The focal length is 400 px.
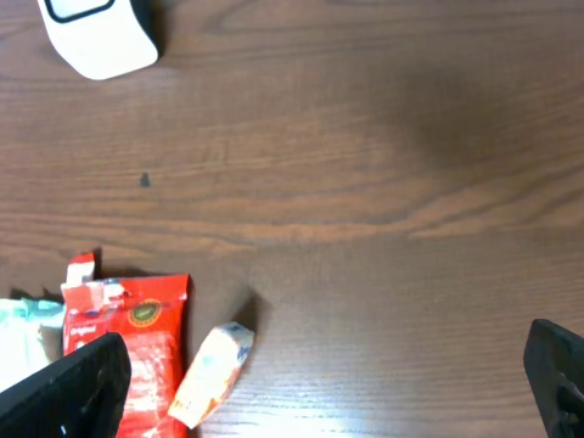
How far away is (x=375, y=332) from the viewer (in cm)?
33.3

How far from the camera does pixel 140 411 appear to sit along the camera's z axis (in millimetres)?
333

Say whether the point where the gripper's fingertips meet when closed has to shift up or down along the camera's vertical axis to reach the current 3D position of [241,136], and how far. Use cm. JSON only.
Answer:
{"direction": "up", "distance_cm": 11.6}

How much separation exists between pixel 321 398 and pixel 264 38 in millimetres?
352

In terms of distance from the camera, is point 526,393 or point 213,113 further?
point 213,113

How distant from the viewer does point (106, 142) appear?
427 millimetres

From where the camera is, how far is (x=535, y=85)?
34.0 cm

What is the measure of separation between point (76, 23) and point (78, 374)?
40.5 centimetres

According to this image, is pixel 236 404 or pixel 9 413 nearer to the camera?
pixel 9 413

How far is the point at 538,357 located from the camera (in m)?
0.087

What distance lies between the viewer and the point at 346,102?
0.376 meters

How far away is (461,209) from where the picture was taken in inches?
13.18

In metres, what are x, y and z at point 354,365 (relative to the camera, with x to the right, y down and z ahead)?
(0.054, 0.124, 0.331)

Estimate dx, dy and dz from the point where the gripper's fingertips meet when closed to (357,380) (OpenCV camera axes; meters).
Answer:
(0.049, 0.101, 0.234)

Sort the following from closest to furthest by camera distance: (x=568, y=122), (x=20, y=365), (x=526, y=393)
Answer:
(x=526, y=393) → (x=568, y=122) → (x=20, y=365)

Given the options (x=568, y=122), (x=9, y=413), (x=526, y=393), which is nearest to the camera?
(x=9, y=413)

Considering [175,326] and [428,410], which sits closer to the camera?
[428,410]

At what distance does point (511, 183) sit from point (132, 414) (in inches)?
14.80

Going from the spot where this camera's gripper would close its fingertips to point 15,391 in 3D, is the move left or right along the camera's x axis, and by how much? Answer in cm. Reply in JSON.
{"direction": "left", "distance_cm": 5.3}

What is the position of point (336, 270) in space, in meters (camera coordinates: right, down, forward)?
(0.040, 0.046, 0.349)

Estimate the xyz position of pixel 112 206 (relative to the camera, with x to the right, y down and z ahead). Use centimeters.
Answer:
(-18.1, -1.3, 41.1)

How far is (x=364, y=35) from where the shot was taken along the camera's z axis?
38.5cm

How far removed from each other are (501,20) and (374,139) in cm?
16.7

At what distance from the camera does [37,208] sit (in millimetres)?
431

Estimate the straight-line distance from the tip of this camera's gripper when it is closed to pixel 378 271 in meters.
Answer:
0.256

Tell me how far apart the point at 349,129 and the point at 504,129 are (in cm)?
13.8

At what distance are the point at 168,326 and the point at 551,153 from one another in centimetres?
36.6
